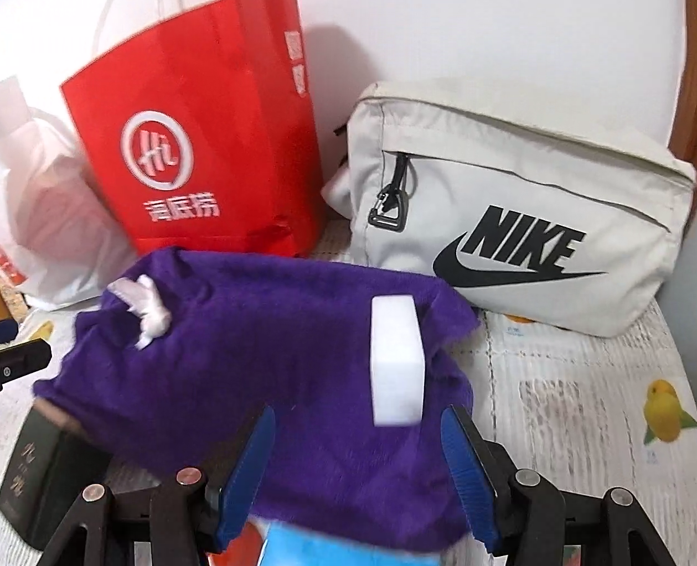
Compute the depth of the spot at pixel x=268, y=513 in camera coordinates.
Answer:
0.160 m.
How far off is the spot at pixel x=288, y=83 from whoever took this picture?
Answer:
0.266 m.
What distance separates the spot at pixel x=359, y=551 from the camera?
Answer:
0.123 m.
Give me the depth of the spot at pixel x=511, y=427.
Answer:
0.211 m.
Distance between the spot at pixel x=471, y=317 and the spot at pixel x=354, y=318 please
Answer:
0.099 m.
